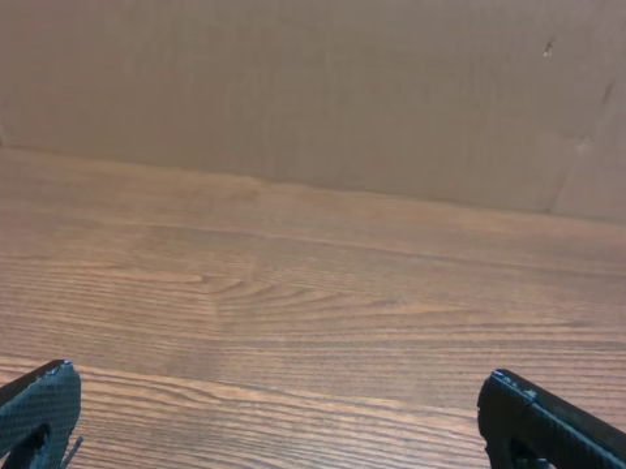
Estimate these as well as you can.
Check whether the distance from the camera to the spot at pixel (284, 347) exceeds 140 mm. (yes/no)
Yes.
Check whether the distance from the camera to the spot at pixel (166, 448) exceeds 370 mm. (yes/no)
No.
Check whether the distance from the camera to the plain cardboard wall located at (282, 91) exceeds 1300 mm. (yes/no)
No.
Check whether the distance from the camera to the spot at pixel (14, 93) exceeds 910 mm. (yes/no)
No.
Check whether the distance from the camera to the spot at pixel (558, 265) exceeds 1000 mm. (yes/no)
No.
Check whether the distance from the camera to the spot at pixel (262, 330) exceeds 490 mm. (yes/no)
No.
